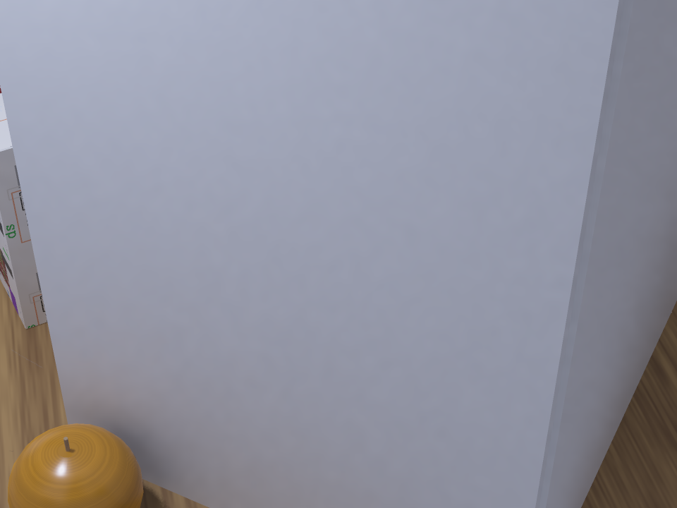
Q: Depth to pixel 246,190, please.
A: 629 mm
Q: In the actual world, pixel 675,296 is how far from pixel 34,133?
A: 489 mm
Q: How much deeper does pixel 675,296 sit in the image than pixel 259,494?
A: 160 mm
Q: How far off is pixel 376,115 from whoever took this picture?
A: 563 mm
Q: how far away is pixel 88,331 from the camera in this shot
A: 764 mm
